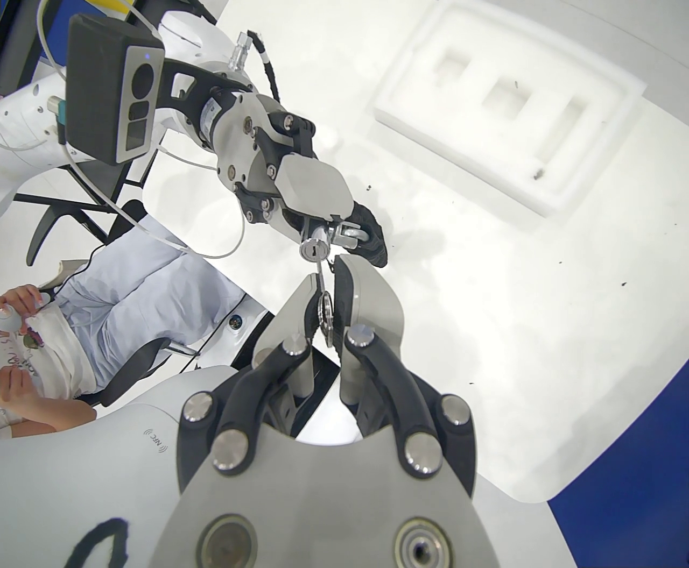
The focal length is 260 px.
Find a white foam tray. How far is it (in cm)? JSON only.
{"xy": [493, 91], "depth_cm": 34.2}
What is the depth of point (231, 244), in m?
0.516
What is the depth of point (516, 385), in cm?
38.2
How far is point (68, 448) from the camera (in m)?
0.256
